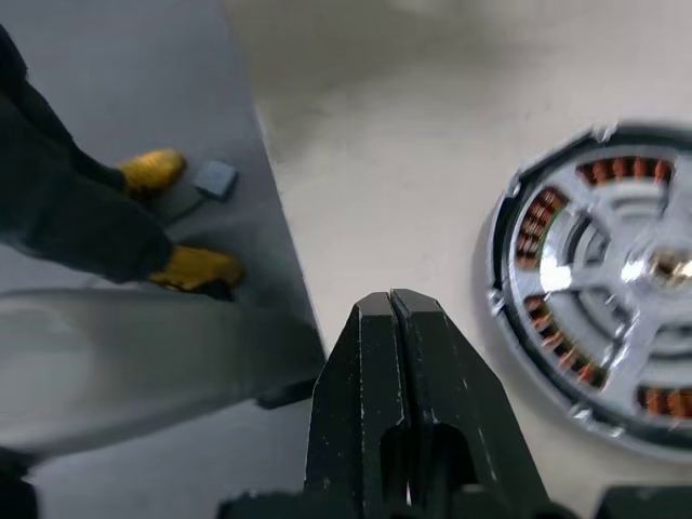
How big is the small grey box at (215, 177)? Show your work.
Physical size ≈ 8.3 cm
Edges: (206, 196), (223, 163)
Size in pixels = √((223 − 206)² + (196 − 163)²) = 37 px
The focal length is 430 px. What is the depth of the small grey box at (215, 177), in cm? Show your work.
Depth = focal length × physical size / size in pixels = 430 × 8.3 / 37 = 96.5 cm
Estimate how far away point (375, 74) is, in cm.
17.2
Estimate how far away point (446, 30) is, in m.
0.17
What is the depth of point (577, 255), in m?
0.13
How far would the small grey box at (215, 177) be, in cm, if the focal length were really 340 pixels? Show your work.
Depth = focal length × physical size / size in pixels = 340 × 8.3 / 37 = 76.3 cm
